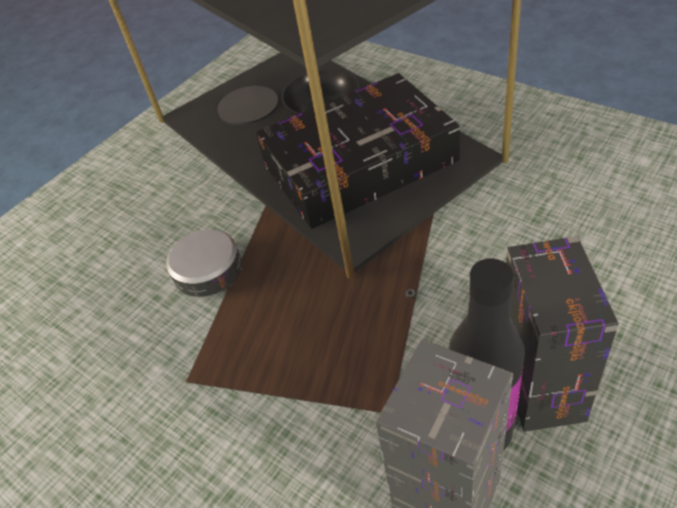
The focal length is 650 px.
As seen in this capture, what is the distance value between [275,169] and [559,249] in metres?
0.425

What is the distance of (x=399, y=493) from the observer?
1.691 feet

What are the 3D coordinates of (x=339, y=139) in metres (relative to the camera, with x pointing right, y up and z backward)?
(0.001, 0.147, -0.834)

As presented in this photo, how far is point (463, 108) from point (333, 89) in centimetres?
20.1

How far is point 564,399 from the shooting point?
57.2 cm

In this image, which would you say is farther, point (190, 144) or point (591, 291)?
point (190, 144)

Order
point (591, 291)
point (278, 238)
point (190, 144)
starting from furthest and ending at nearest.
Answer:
point (190, 144) → point (278, 238) → point (591, 291)

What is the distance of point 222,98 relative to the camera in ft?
3.380

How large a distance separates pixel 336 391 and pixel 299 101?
1.628 ft

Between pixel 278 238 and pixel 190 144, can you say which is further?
pixel 190 144

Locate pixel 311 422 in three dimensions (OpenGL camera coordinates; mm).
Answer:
(-27, -168, -650)

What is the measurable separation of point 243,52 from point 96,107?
1.538 meters

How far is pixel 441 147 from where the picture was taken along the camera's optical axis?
833 millimetres

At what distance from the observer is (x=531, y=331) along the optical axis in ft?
1.696

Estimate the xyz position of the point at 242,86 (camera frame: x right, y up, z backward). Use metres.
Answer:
(-0.154, 0.271, -1.055)

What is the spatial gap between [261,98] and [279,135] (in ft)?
0.619

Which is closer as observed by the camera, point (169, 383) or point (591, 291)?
point (591, 291)

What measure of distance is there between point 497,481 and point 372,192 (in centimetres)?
39.2

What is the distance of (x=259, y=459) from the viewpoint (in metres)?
0.631

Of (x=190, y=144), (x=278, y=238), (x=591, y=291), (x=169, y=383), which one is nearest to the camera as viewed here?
(x=591, y=291)

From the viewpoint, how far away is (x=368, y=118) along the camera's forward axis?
856mm

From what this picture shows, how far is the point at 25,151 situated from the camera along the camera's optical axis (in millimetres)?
2341

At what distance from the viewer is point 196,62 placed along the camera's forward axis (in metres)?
2.598
